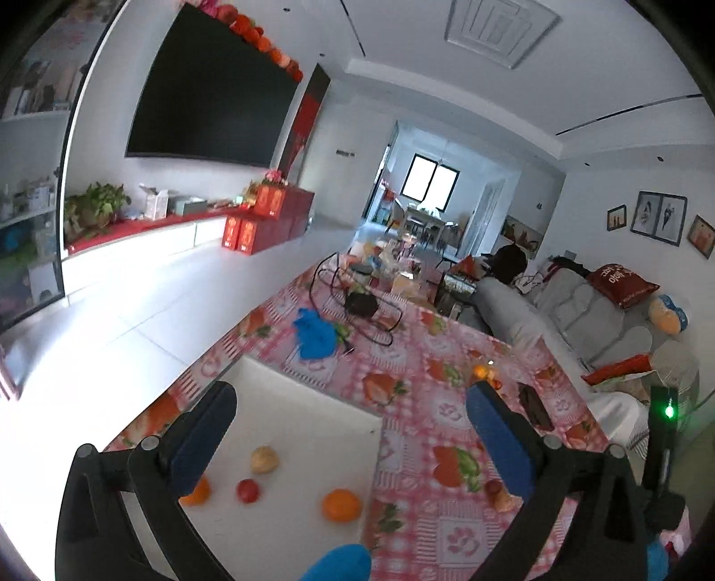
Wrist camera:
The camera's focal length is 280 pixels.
[INFO] estimated depth of the surface at (243, 202): 2470mm.
[INFO] measured depth of the surface at (512, 154): 3561mm.
[INFO] lens-to-surface at (439, 346) distance: 642mm.
[INFO] distance camera to the surface at (235, 383): 333mm.
[INFO] the surface at (511, 197) distance from lens: 4074mm.
[INFO] Distance (the surface at (235, 383), the surface at (511, 197)): 5238mm.
[INFO] deeper object, the surface at (175, 372) vs the surface at (346, 351): The surface at (175, 372).
[INFO] 3D distance between the surface at (439, 346) and the surface at (243, 202): 2505mm.
